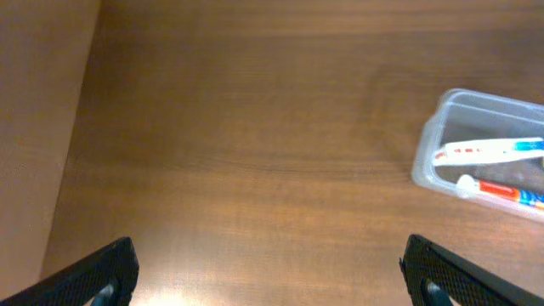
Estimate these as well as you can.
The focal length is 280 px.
In the gripper's forward direction, the gap from the tips to the container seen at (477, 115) measures 12.5 inches.
